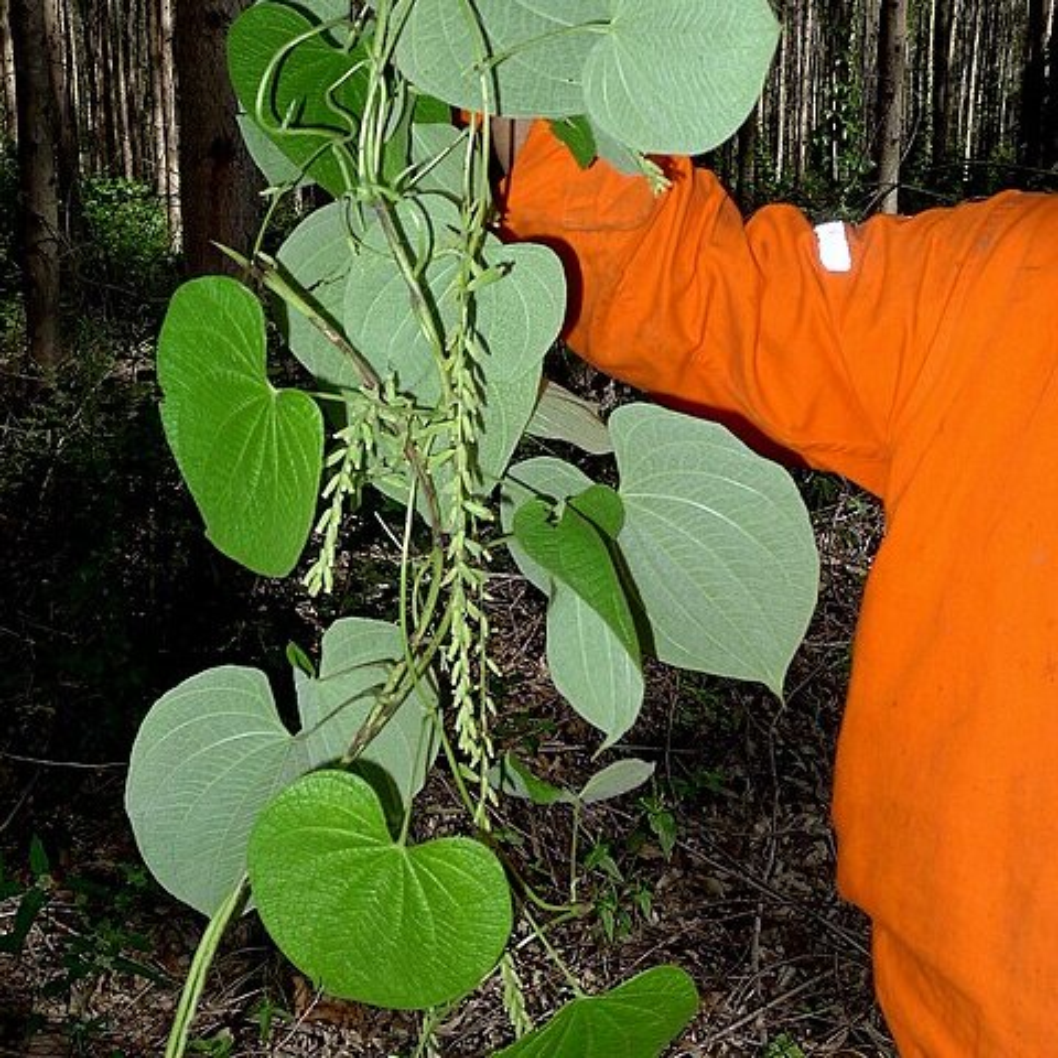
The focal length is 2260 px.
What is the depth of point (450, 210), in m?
1.40
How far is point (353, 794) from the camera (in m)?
1.32
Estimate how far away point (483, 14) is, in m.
1.35
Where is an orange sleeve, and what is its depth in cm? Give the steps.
Pixel: (739, 300)
Opposite edges: (505, 203), (915, 371)
Apparent size = sqrt((915 - 505)**2 + (371 - 203)**2) = 443 px
Actual size ~ 41.0 cm
Distance from the camera = focal length * actual size / apparent size = 2260 * 41.0 / 443 = 209.2 cm
